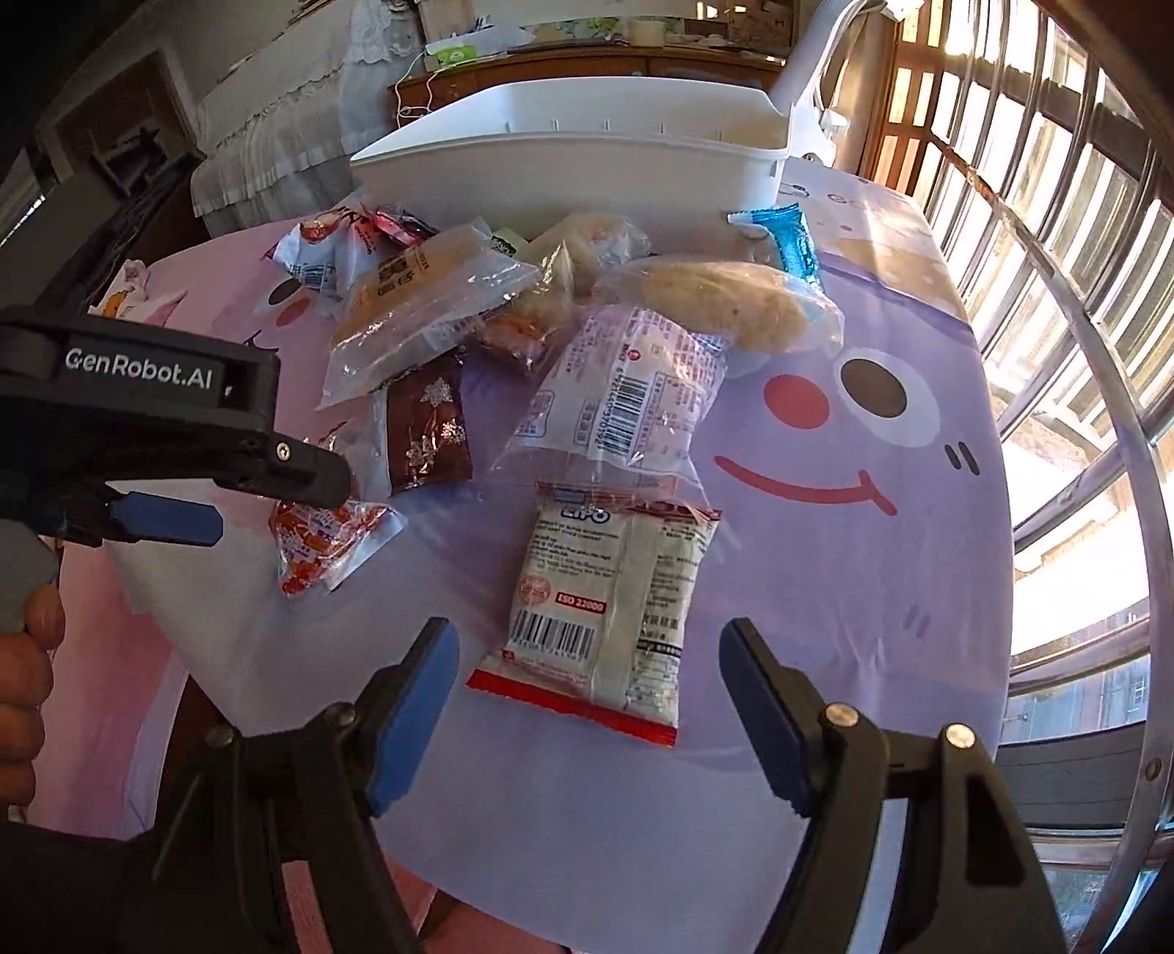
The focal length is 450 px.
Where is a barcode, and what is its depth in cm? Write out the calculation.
Location: (536, 630)
Opposite edges: (514, 625), (591, 645)
Apparent size = √((591 − 514)² + (645 − 625)²) = 80 px
Physical size ≈ 2.6 cm
Distance from the camera = focal length × physical size ÷ apparent size = 450 × 2.6 ÷ 80 = 14.6 cm
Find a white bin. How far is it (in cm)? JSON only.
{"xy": [670, 153], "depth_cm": 17.6}
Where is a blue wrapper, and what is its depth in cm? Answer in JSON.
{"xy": [784, 223], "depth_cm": 19.1}
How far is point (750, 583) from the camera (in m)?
0.155
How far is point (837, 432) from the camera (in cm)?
18.1
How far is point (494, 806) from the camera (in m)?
0.127
